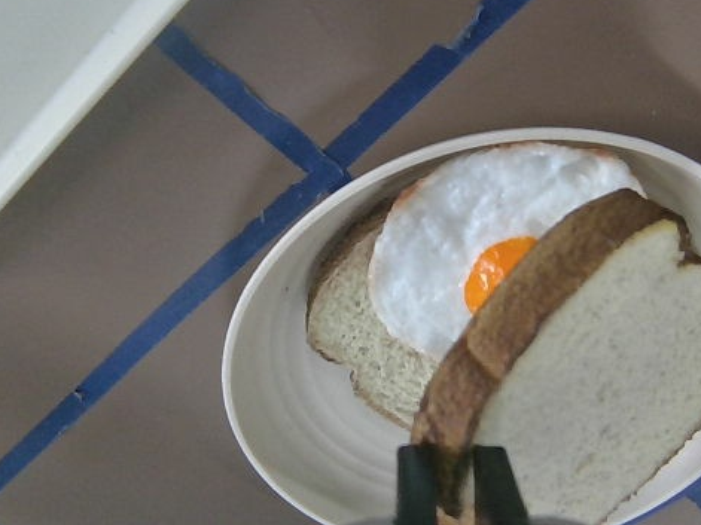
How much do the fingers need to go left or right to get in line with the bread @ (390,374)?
left: 1.6 cm

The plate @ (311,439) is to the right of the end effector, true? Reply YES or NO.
NO

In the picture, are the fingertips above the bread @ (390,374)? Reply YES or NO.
NO

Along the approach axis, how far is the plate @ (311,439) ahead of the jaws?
about 11.2 cm

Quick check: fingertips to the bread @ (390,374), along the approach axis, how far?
about 8.9 cm

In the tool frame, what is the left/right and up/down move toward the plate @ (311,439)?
left: 4.8 cm, down: 3.4 cm

